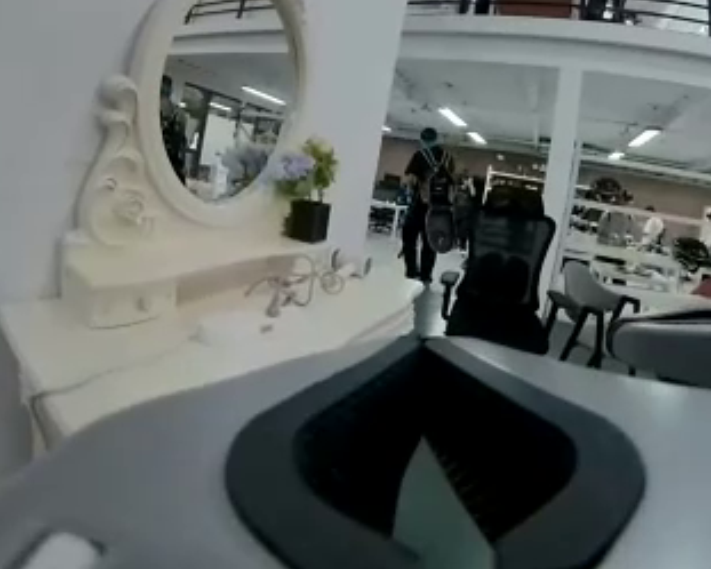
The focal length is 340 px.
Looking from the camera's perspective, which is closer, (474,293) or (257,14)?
(257,14)

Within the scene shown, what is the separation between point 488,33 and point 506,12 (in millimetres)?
445

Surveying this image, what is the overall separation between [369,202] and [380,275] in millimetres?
563

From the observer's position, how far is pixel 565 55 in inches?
87.92

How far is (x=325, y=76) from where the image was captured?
1008 millimetres

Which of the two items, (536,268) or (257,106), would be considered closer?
(257,106)

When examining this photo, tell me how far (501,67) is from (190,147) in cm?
324.0

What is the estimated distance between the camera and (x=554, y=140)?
98.50 inches

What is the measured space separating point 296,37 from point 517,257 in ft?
5.42

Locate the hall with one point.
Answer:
(440, 193)

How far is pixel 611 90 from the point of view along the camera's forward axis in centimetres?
246.5

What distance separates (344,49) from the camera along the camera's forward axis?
1041 millimetres

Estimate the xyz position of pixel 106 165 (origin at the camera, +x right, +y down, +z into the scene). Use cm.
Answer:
(-48.7, -19.1, 58.8)

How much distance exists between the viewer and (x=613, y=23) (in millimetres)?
1883

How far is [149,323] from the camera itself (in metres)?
0.66

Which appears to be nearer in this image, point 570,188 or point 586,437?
point 586,437

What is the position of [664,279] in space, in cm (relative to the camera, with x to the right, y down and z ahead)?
(307.5, 18.1, 275.1)

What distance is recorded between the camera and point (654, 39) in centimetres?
174.8
